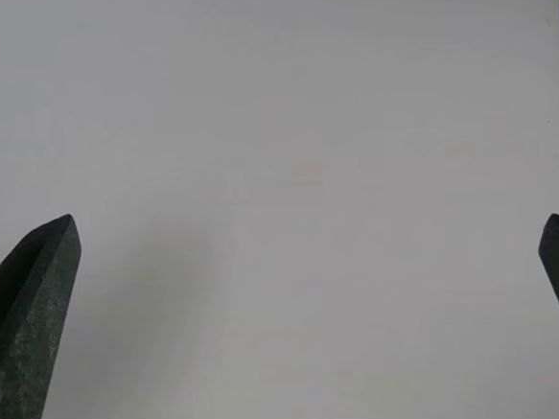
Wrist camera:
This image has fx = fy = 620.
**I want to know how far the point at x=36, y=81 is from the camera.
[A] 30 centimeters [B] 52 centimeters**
A

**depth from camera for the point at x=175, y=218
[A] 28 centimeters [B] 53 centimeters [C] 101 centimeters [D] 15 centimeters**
A

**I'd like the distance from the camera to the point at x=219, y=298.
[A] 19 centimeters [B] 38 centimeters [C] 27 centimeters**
C

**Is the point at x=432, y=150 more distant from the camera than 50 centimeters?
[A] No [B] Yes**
A

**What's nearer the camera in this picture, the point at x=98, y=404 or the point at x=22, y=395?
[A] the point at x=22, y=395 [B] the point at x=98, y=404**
A

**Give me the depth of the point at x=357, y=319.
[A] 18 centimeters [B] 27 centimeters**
B

